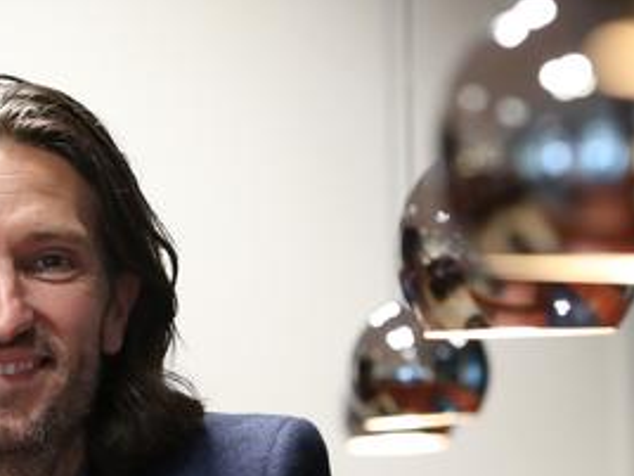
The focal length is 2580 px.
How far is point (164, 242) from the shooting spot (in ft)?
10.9

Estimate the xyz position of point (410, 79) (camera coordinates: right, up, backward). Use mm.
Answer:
(229, 389, -6384)

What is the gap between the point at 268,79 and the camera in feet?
20.9

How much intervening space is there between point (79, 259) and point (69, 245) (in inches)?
0.8

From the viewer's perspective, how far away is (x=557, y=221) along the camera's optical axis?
76.3 inches

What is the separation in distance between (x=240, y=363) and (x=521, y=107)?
174 inches

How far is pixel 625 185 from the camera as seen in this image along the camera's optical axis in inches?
74.4

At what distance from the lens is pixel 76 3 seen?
6.36 metres

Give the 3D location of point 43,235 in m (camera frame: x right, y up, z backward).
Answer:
(-0.33, 0.00, -3.07)

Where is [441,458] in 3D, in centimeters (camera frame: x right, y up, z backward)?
(30, -54, -635)

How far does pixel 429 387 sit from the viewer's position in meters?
4.51

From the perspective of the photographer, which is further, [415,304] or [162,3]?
[162,3]

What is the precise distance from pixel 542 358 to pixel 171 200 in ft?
3.27

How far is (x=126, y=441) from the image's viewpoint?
310cm

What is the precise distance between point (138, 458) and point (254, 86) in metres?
3.34

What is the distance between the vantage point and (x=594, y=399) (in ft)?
21.1

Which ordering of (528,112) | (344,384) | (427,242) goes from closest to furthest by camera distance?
(528,112) < (427,242) < (344,384)

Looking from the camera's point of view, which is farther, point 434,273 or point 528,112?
point 434,273

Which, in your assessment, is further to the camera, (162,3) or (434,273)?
(162,3)

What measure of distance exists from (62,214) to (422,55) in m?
3.37

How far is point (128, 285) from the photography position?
327 cm

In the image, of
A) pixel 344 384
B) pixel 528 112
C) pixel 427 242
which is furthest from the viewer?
pixel 344 384

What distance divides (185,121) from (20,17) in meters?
0.48
